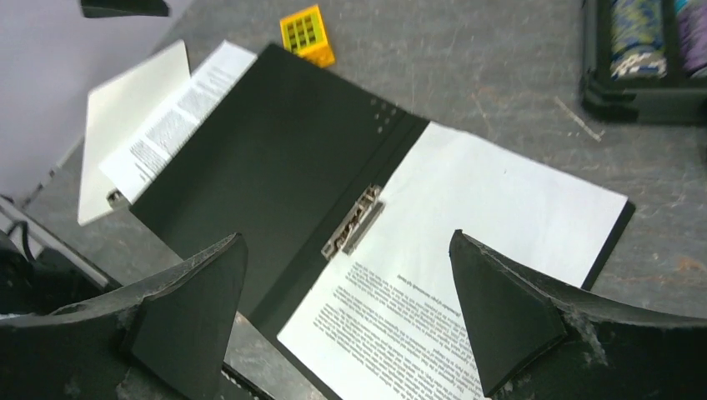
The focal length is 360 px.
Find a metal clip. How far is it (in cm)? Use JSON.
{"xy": [364, 212], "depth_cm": 40.2}
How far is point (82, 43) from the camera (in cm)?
65.2
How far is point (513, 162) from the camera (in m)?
0.377
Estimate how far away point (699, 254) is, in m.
0.296
